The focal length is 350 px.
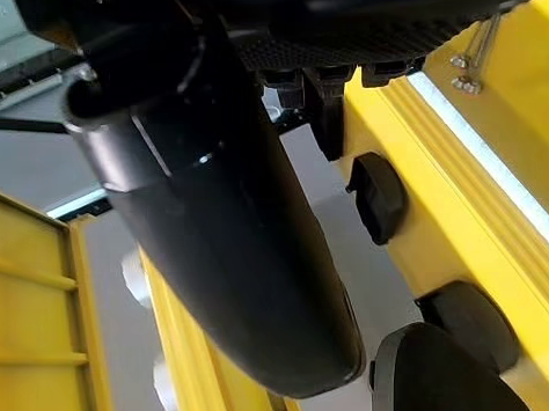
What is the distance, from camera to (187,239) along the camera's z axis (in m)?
0.06

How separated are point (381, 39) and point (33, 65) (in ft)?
2.47

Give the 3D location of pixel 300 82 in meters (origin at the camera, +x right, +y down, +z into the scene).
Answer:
(0.009, -0.042, 0.116)

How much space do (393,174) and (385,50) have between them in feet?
1.80

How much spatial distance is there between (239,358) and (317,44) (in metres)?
0.07

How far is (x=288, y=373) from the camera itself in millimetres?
81

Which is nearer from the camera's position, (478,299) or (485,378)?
(485,378)

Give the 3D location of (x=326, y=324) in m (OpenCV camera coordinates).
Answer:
(0.012, 0.027, 0.079)

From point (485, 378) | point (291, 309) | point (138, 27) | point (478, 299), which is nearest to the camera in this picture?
point (138, 27)

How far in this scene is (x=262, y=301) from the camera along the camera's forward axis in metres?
0.07

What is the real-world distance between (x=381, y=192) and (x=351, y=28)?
549 mm

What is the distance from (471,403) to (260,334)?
12.4cm

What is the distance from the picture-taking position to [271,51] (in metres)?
0.07

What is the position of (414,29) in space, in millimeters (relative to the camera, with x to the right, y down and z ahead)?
(25, -32, 60)

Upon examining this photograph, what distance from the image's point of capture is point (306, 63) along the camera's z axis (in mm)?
74

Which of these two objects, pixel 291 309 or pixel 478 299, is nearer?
pixel 291 309

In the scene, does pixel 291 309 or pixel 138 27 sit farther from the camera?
pixel 291 309

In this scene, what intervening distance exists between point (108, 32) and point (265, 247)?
4.3 cm

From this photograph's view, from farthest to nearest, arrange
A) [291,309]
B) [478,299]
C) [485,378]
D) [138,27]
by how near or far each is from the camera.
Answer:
1. [478,299]
2. [485,378]
3. [291,309]
4. [138,27]

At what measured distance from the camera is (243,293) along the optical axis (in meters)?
0.07

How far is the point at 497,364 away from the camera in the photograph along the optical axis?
43.7cm

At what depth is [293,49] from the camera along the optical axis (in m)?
0.07

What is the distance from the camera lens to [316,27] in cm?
5.9
